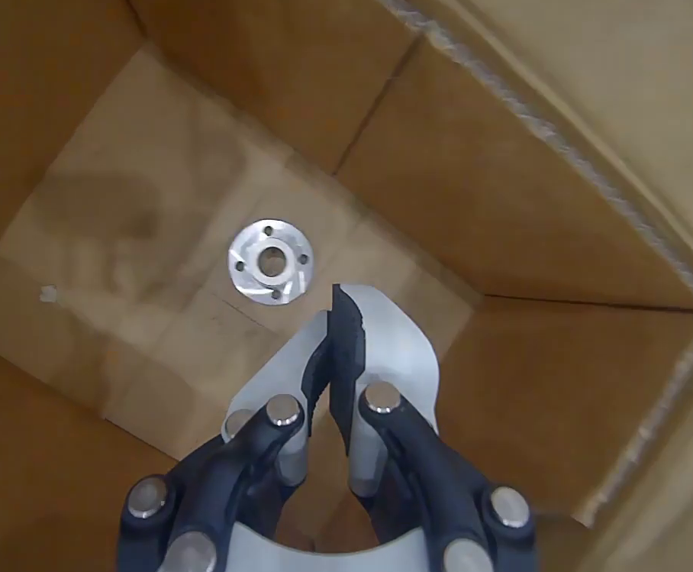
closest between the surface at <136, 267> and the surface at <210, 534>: the surface at <210, 534>
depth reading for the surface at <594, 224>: 130 mm
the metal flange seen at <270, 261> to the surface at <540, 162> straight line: 167 mm
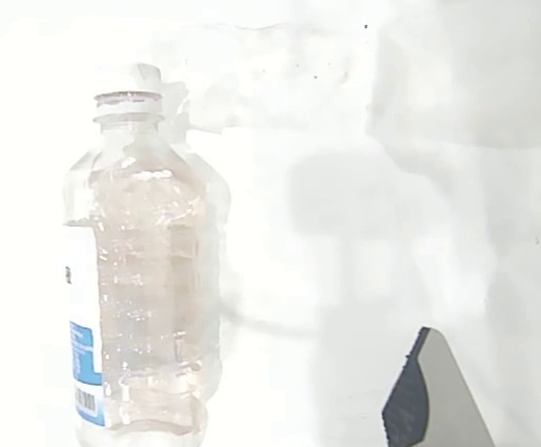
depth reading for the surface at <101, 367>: 204 mm
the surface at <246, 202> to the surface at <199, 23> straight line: 88 mm
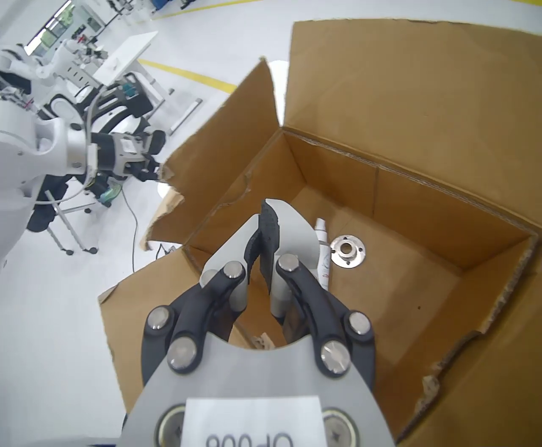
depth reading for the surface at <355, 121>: 213 mm
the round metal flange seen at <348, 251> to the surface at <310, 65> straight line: 270 mm
